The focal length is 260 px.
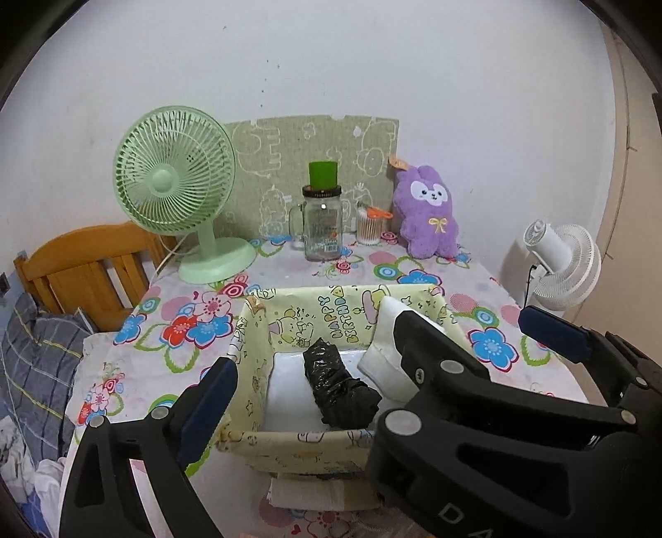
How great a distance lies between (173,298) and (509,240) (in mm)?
935

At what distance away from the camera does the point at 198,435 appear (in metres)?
0.068

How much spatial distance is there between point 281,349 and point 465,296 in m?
0.317

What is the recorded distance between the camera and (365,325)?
10.67 inches

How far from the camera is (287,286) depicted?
16.80 inches

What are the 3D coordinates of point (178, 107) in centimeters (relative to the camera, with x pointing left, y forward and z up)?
(21.6, 23.6, 25.3)

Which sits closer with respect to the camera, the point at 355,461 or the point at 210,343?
the point at 355,461

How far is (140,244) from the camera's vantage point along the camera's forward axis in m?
0.508

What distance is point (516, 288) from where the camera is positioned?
31.21 inches

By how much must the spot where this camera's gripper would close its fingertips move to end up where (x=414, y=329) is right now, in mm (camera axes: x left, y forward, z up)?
(-32, -36, 19)

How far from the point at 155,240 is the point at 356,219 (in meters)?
0.491

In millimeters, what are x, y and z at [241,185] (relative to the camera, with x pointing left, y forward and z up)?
(212, 521, 236)

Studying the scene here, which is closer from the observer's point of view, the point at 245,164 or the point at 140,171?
the point at 140,171

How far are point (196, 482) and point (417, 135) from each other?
714 mm

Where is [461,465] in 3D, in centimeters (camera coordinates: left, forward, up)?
(-2.7, 3.9, -3.7)

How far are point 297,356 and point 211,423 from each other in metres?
0.211

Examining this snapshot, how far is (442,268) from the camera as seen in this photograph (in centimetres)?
47.4

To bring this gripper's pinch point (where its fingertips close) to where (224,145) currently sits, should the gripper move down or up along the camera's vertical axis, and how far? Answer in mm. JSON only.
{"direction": "up", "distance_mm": 241}

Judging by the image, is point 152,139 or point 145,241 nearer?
point 152,139

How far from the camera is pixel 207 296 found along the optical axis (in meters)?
0.404

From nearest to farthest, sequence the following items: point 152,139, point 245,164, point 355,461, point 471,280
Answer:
point 355,461 → point 152,139 → point 471,280 → point 245,164

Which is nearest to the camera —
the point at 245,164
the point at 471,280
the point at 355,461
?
the point at 355,461

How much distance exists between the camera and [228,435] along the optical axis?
12.5cm

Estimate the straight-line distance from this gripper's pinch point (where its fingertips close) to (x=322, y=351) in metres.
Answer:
0.127

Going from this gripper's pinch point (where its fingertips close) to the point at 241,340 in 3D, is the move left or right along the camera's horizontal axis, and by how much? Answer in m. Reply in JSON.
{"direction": "left", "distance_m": 0.076}

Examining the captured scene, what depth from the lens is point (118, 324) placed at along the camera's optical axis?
61.0 cm

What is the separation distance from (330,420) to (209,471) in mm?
133
